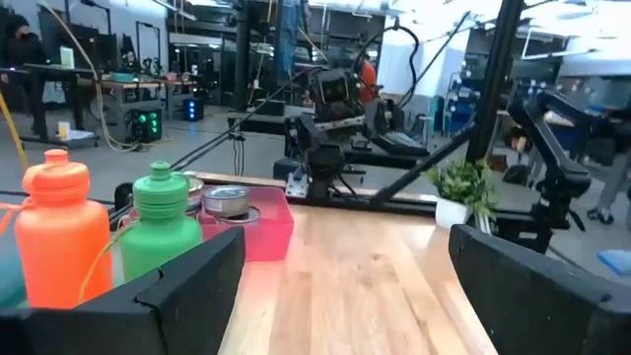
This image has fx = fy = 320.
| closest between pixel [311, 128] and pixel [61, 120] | pixel [311, 128] |
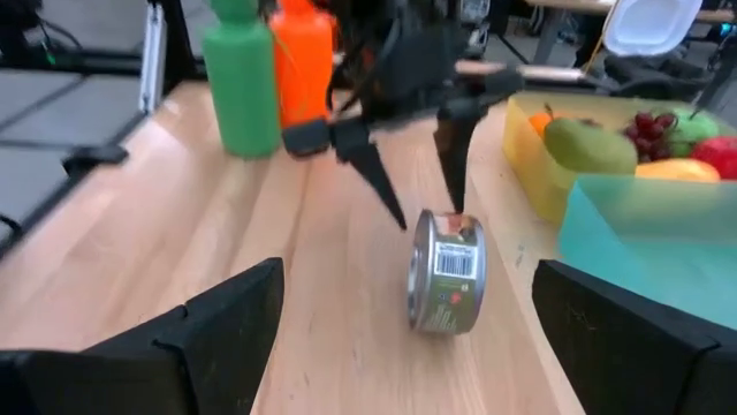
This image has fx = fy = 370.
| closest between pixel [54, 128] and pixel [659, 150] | pixel [659, 150] |
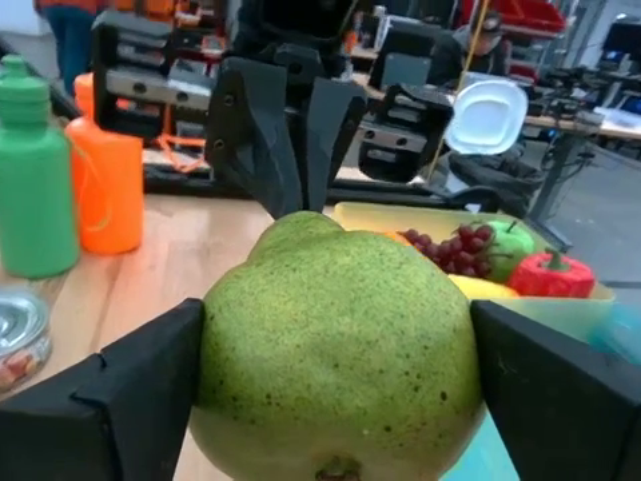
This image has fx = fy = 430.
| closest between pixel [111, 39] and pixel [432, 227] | pixel [111, 39] |
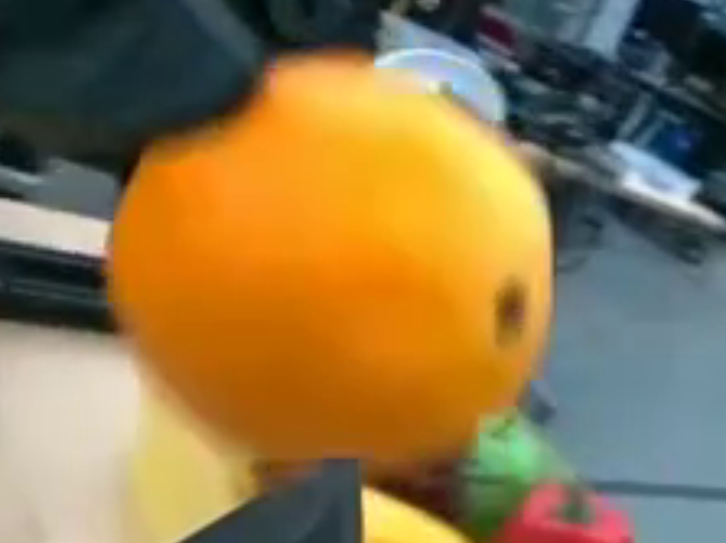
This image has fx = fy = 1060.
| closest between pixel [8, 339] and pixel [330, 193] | pixel [330, 193] |
